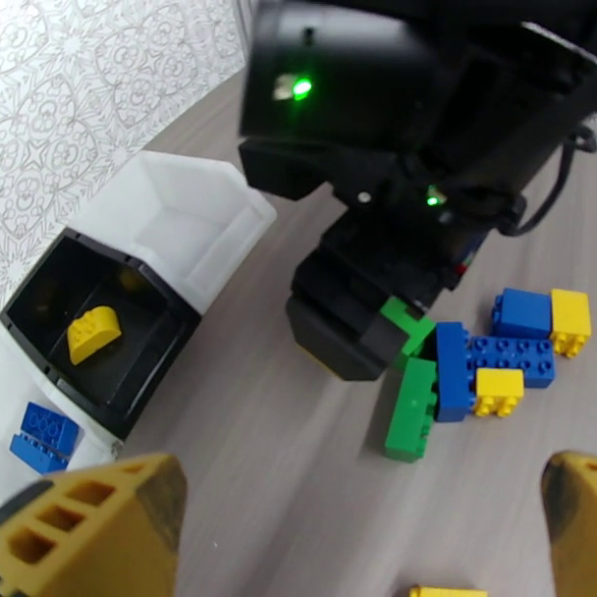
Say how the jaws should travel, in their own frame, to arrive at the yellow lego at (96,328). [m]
0.240 m to the left, 0.098 m down, 0.210 m forward
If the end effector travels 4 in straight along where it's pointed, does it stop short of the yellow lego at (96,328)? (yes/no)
yes
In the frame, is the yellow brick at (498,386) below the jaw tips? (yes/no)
no
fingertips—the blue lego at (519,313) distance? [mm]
224 mm
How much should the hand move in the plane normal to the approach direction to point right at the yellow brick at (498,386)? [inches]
3.6 in to the right, 3.4 in down
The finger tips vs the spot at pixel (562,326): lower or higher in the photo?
lower
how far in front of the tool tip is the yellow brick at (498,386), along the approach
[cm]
13.2 cm
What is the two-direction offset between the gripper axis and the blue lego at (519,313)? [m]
0.118 m to the right, 0.062 m down
